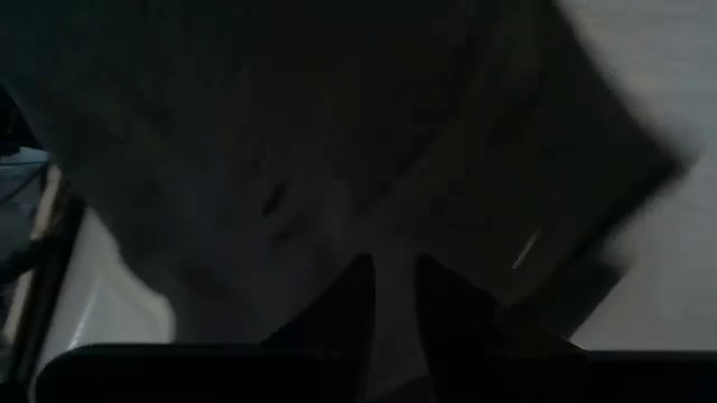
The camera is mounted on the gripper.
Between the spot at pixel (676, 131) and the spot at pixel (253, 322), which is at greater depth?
the spot at pixel (253, 322)
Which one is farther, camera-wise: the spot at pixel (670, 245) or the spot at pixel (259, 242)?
the spot at pixel (259, 242)
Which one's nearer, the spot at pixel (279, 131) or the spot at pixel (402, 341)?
the spot at pixel (402, 341)
